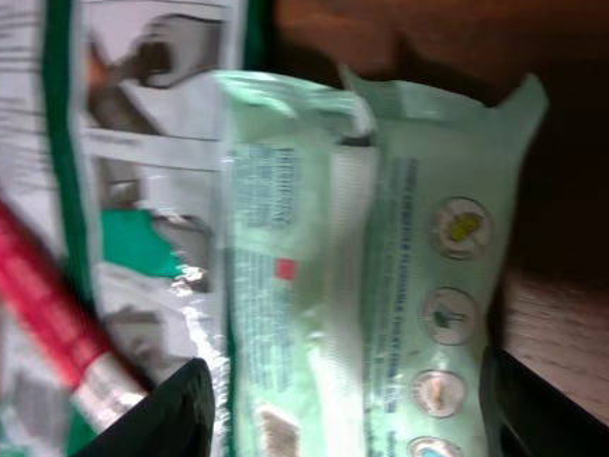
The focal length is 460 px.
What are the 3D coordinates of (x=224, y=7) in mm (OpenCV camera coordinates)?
(-22, -62, 129)

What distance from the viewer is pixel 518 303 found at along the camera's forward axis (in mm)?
113

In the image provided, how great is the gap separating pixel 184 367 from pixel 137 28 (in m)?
0.102

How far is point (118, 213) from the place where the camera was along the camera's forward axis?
0.154m

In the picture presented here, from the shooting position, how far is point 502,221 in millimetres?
94

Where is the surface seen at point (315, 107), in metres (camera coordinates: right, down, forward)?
(0.003, -0.029, 0.110)

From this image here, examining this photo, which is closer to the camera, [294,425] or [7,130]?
[294,425]

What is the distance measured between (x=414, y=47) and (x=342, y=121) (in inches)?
1.24

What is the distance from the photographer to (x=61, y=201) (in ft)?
0.569

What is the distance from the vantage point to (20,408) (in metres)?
0.211

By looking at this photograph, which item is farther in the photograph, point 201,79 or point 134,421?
point 201,79

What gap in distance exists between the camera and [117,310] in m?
0.167

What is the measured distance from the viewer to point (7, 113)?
18.2cm

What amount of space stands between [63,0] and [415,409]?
162 millimetres

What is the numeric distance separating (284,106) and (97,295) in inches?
4.21

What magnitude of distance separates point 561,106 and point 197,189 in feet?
0.334

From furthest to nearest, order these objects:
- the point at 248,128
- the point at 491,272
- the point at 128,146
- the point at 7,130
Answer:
the point at 7,130 > the point at 128,146 > the point at 248,128 > the point at 491,272

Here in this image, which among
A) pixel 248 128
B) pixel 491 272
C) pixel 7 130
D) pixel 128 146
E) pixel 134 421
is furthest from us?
pixel 7 130

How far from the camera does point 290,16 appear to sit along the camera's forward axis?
0.131 meters

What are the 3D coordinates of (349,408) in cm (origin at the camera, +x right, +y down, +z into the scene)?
(1.1, 4.5, 11.4)

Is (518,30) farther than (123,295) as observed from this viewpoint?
No

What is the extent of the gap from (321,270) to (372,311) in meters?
0.015

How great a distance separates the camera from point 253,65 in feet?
0.432
